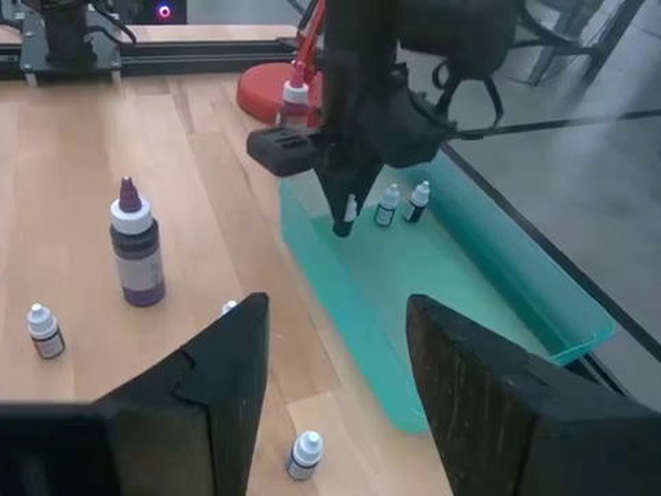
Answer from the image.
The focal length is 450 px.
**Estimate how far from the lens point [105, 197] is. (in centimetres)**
About 44.2 centimetres.

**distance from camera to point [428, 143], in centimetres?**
About 33.1 centimetres.

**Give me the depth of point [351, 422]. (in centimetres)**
About 33.0 centimetres.

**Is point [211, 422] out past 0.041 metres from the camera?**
Yep.

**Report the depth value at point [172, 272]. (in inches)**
About 15.5 inches.

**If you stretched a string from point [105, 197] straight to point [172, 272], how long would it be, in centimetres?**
About 12.5 centimetres.

